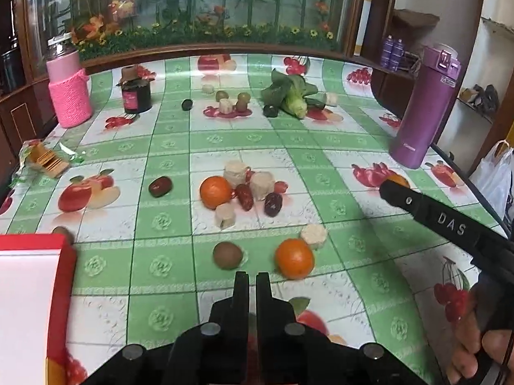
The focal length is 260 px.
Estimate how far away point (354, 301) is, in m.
0.197
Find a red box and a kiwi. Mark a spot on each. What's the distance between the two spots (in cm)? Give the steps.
Red box: pixel (62, 248), depth ≈ 17.6 cm
Kiwi: pixel (227, 255), depth ≈ 20.4 cm
Gap in the image plane ≈ 14.5 cm
Depth gap = 20.4 − 17.6 = 2.8 cm
Total distance = √(gap in the image plane² + depth gap²) = √(14.5² + 2.8²) = 14.8 cm
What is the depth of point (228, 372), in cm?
6.7
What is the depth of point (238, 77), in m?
0.533
